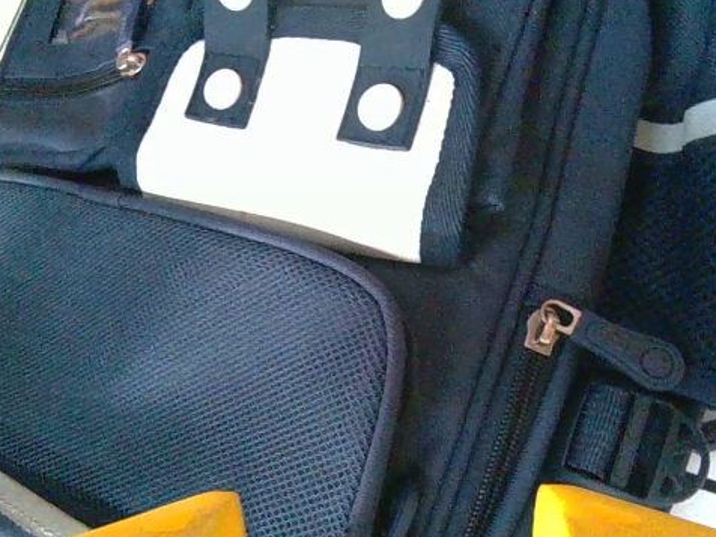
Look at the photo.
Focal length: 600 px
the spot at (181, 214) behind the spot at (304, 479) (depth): 4.7 cm
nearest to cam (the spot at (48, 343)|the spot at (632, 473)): The spot at (632, 473)
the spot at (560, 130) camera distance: 17.8 cm
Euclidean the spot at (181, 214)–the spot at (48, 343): 6.6 cm
